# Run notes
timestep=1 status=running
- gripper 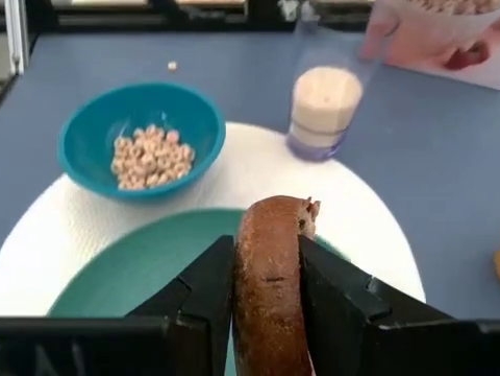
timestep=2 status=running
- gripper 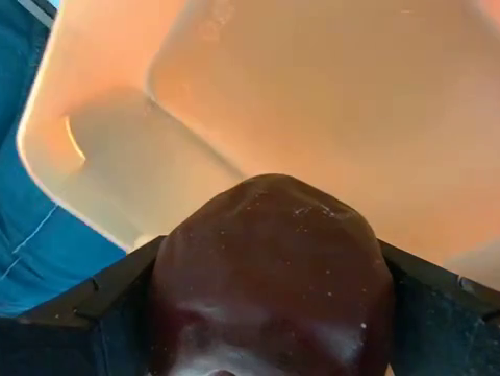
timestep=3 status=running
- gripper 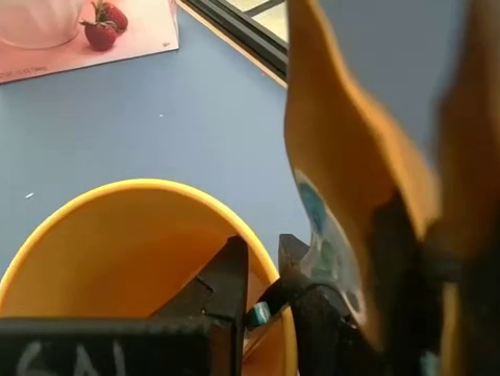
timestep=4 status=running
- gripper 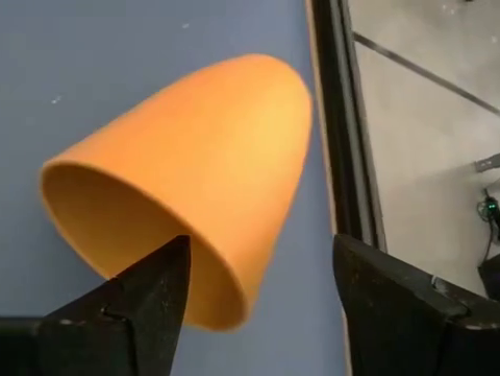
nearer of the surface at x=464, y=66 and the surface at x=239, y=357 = The surface at x=239, y=357.
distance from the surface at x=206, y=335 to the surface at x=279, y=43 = 19 centimeters.
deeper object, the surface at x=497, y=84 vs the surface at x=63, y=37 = The surface at x=497, y=84.
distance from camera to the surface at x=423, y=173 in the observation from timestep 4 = 189 centimeters.
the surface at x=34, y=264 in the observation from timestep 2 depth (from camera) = 38 centimeters.
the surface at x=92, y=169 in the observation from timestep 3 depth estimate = 25 centimeters.
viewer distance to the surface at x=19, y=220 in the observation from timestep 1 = 31 centimeters.
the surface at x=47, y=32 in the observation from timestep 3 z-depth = 29 centimeters.
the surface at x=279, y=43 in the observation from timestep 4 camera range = 24 centimeters.
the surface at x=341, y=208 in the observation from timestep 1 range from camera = 34 centimeters.
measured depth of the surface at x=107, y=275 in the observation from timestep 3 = 13 centimeters.
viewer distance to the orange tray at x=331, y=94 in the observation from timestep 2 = 14 centimeters.
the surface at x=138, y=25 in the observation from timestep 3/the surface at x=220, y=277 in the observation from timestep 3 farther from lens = The surface at x=138, y=25 in the observation from timestep 3.
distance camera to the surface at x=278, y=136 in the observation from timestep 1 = 40 centimeters.
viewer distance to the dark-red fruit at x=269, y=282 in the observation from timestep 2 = 7 centimeters.
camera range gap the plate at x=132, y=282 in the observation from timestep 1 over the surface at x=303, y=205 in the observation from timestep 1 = 15 centimeters.
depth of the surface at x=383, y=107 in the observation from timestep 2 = 13 centimeters.
